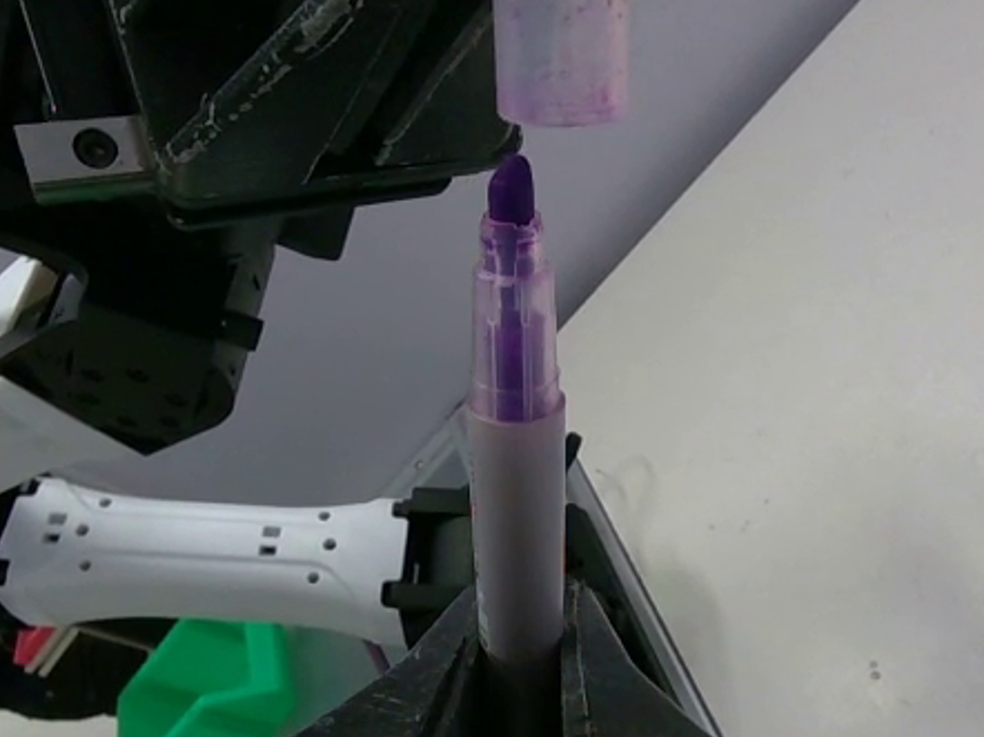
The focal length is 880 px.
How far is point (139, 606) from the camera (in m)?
0.427
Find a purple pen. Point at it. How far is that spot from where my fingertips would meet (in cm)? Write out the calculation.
Where the fingertips would meet: pixel (527, 608), depth ≈ 14.9 cm
Purple pen: pixel (513, 404), depth ≈ 9.4 cm
Forward = object depth - fingertip depth = 9.4 - 14.9 = -5.5 cm
Right of the fingertips ≈ 0.0 cm
Down from the fingertips ≈ -2.9 cm
Total distance = √(forward² + right² + down²) = √((-5.5)² + 0.0² + (-2.9)²) = 6.2 cm
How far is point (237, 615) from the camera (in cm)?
43.9
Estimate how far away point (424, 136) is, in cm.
13.0
